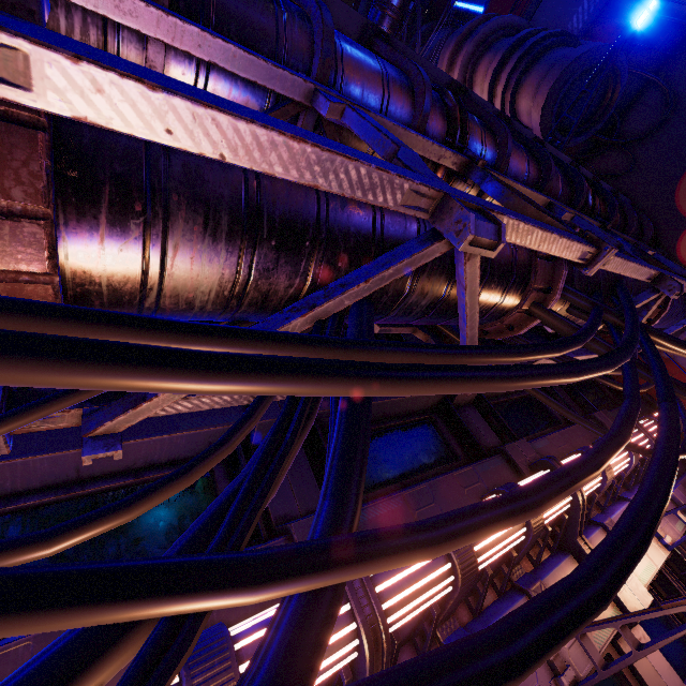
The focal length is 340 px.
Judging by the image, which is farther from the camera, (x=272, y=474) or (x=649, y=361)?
(x=649, y=361)

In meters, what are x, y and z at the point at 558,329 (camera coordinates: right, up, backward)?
(2.63, 0.16, -4.18)

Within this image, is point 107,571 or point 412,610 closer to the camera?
point 107,571

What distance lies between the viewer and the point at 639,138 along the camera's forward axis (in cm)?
1139

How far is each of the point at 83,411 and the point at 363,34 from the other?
6069 millimetres

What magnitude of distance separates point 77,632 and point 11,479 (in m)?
4.03

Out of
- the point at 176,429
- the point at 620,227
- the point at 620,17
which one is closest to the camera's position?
the point at 176,429

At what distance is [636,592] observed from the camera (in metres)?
5.93

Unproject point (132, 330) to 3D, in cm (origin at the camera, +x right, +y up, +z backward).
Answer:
(-71, 4, -116)

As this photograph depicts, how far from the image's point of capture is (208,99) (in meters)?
1.36

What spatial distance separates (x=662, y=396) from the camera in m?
3.06

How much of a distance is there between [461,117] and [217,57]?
3.82m

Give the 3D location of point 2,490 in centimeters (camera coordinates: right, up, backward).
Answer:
(-379, -164, -382)

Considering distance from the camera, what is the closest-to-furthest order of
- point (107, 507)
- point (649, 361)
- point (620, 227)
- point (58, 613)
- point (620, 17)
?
point (58, 613) < point (107, 507) < point (649, 361) < point (620, 227) < point (620, 17)

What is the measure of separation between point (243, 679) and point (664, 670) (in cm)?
830

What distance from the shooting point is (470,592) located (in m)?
5.08

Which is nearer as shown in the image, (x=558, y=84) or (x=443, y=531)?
(x=443, y=531)

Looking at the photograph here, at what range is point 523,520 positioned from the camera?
153 centimetres

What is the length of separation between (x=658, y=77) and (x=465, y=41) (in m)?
6.99

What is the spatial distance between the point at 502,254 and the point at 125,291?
3.38 meters

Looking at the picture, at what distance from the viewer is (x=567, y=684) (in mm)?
4348

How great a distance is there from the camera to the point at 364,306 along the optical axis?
273 cm

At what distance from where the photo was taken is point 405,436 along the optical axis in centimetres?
742
